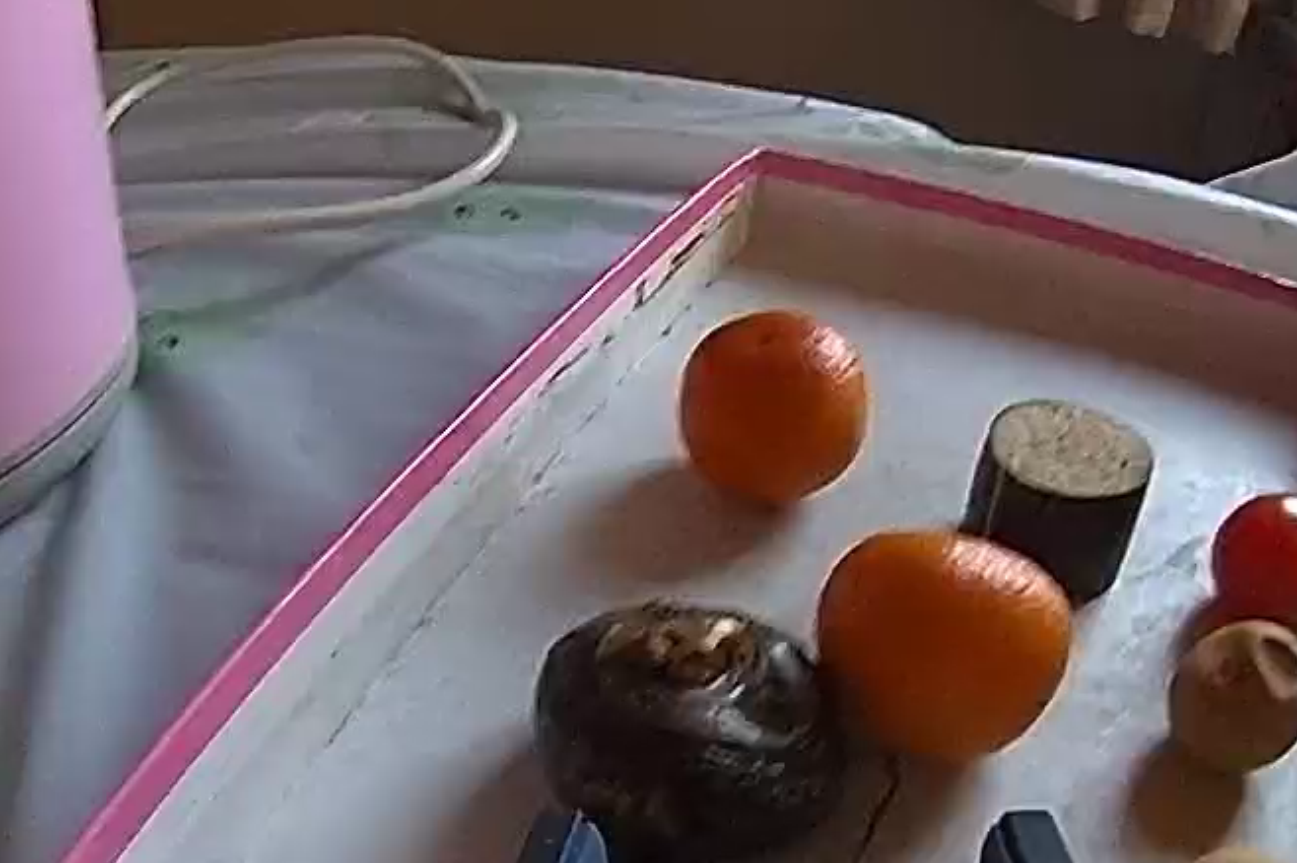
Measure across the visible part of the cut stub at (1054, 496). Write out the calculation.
True size ≈ 3.4 cm
Endpoints: (976, 467), (1136, 527)
Size in the image = √((1136 − 976)² + (527 − 467)²) = 171 px
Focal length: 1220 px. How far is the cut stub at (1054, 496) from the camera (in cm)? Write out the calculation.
Depth = focal length × true size ÷ size in the image = 1220 × 3.4 ÷ 171 = 24.3 cm
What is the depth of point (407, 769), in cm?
18.2
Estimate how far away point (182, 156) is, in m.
0.372
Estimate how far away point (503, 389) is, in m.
0.226
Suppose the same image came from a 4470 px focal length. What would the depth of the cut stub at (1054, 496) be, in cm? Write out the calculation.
Depth = focal length × true size ÷ size in the image = 4470 × 3.4 ÷ 171 = 88.9 cm
